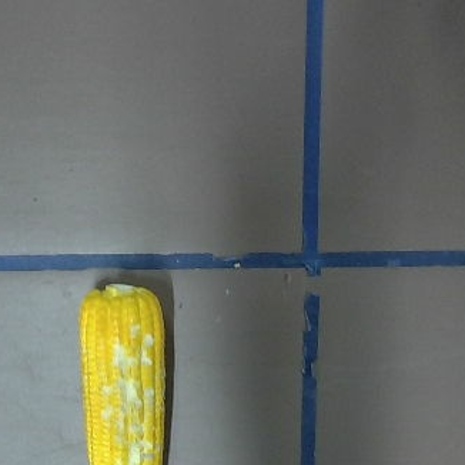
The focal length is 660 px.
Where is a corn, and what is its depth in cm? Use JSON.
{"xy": [121, 325], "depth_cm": 38.6}
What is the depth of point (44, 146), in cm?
40.5
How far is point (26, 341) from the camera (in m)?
0.434
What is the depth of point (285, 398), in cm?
44.4
